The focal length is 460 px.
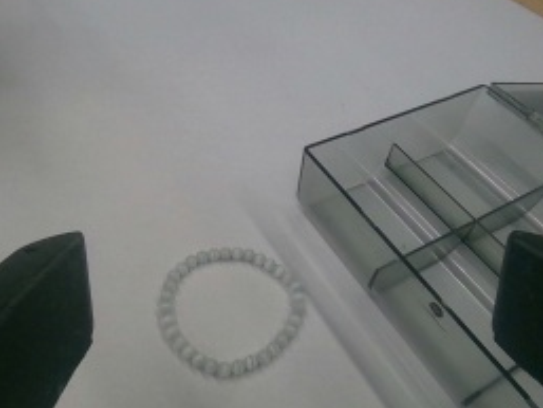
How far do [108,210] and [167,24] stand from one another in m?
0.193

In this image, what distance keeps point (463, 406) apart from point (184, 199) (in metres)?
0.160

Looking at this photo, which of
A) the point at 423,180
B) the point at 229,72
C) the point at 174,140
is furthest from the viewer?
the point at 229,72

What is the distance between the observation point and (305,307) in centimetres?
21.0

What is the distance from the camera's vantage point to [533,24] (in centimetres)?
41.5

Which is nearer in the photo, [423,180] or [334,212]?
[334,212]

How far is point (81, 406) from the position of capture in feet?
0.558

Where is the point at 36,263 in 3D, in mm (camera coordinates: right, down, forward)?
(-40, 10, 75)

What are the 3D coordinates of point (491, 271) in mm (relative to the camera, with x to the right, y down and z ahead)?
(108, 33, 231)

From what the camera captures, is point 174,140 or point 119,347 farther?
point 174,140

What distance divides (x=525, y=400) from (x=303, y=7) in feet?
1.133

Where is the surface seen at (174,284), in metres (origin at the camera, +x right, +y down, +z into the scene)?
(-0.045, 0.037, 0.208)

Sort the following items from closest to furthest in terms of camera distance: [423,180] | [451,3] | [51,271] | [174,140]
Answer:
[51,271] → [423,180] → [174,140] → [451,3]

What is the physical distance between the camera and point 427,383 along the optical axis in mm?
194

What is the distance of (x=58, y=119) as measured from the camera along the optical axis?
276mm

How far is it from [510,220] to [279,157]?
129 millimetres

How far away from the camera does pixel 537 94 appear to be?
34.2 cm

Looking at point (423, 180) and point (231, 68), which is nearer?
point (423, 180)

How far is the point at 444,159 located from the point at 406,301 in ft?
0.416

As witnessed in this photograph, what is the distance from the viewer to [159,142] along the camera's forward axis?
272 millimetres

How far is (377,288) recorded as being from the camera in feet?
0.679

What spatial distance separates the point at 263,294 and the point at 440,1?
35.2cm

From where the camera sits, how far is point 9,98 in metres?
0.285
